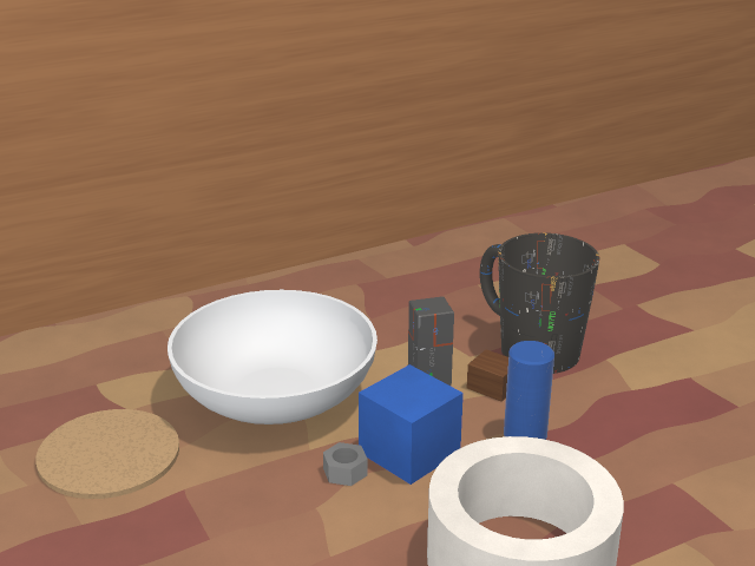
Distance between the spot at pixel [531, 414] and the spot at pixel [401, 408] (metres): 0.091
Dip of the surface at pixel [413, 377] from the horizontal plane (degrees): 0
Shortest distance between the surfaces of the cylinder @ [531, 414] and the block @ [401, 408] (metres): 0.035
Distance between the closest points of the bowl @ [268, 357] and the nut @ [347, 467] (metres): 0.027
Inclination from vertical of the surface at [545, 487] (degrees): 0
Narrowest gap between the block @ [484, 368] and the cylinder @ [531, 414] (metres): 0.027
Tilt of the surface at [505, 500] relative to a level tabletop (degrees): 90
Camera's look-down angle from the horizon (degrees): 28
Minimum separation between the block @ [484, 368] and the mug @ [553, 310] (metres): 0.018
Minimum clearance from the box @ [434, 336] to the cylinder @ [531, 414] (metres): 0.046
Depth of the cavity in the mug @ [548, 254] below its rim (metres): 0.077
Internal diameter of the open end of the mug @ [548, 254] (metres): 0.069
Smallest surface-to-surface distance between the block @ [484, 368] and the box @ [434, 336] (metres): 0.017
